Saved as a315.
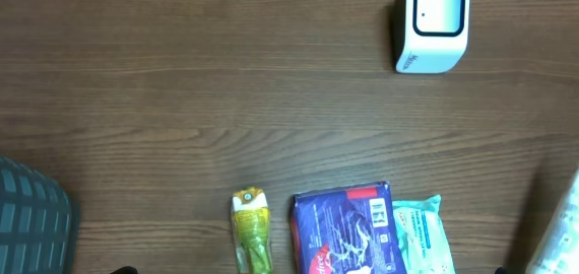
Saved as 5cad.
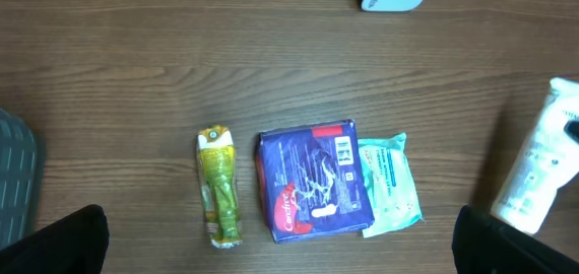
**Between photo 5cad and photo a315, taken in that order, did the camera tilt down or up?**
Up.

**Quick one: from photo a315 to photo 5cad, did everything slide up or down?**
Up.

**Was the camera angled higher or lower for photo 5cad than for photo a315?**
Lower.

